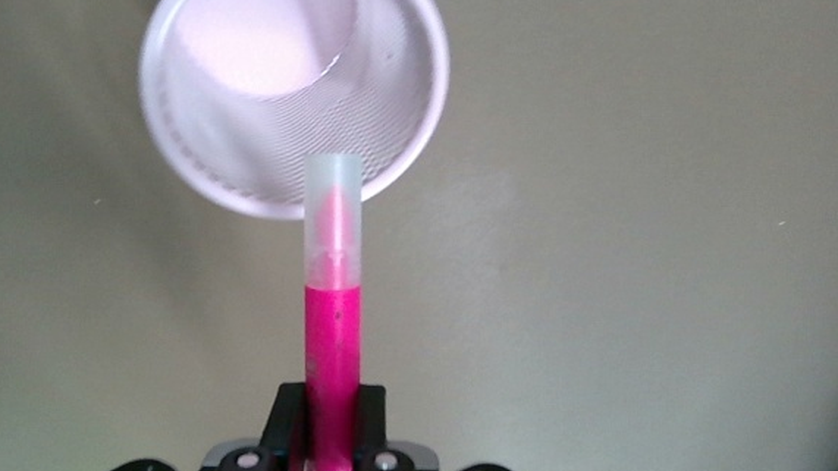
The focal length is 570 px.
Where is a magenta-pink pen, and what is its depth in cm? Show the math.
Position in the image: (333, 175)
Endpoints: (306, 358), (358, 359)
Apparent span = √((358 - 306)² + (359 - 358)²) = 52 px
True span ≈ 1.4 cm
Distance from the camera = focal length × true span / apparent span = 570 × 1.4 / 52 = 15.3 cm
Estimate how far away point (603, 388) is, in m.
0.503
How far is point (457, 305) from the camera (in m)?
0.389
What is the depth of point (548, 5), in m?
0.285
